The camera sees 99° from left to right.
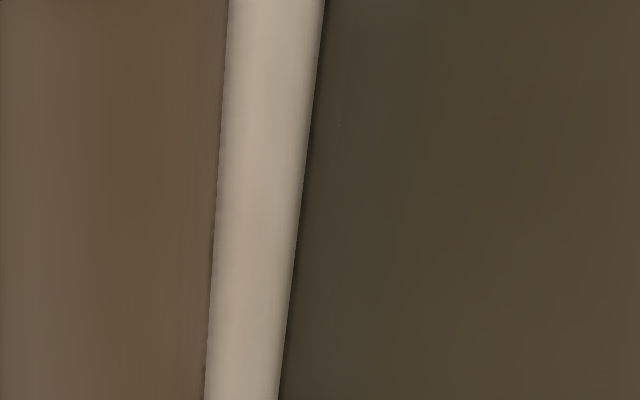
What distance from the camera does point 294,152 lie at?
0.463 meters

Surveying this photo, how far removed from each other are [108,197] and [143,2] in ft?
0.147

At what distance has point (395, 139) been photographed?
0.702 feet

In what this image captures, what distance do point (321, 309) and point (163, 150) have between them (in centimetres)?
30.6

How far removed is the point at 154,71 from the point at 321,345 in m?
0.344

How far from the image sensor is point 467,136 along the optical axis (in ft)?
0.485

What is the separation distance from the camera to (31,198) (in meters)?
0.031

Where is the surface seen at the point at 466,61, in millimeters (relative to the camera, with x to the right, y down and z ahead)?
(81, -77, 152)

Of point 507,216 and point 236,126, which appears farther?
point 236,126

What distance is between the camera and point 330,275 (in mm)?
326

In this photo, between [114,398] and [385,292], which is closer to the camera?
[114,398]

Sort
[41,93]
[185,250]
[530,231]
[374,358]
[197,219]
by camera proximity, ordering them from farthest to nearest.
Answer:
[374,358]
[197,219]
[185,250]
[530,231]
[41,93]

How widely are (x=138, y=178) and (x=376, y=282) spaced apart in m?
0.198

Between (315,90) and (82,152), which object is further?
(315,90)

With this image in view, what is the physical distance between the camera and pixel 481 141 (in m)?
0.139

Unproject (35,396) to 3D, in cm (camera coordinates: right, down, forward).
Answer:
(-3.5, 2.4, 3.4)

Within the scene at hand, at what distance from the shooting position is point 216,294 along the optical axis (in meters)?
0.475

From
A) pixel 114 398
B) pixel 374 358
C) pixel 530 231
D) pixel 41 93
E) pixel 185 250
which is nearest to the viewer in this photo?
pixel 41 93

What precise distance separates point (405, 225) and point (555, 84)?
0.366 feet

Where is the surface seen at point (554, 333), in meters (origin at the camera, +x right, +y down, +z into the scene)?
(0.088, 0.050, 0.103)

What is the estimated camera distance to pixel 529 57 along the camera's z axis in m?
0.119

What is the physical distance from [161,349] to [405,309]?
0.479 ft

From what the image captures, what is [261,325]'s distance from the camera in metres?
0.512
